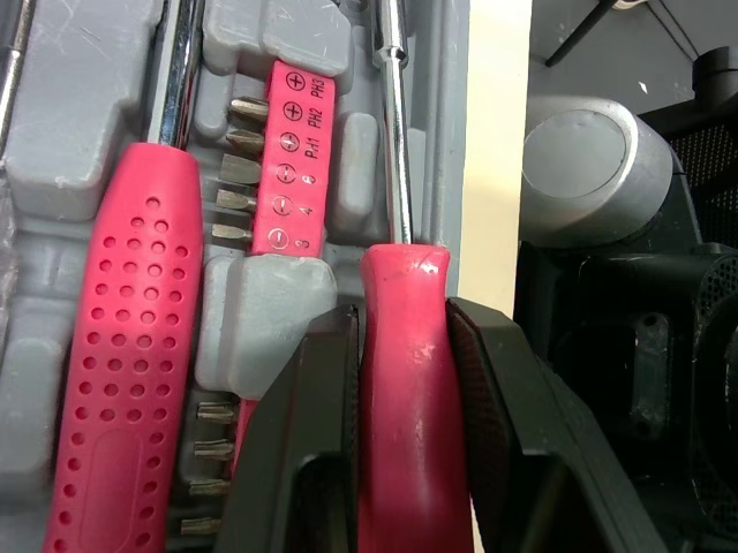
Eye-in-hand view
Figure out the depth difference between point 436,110 and the closer point 114,430
Tell me briefly.
About 3.8cm further away.
Judging by depth only, is point 657,222 nearer to the viewer than point 210,210? Yes or no?
No.
Measure how much further back point 646,191 is relative to point 379,295. Tell me briefly.
About 16.4cm further away.
Camera-to-point 302,92 range? Tell me briefly.
Close to 11.0cm.
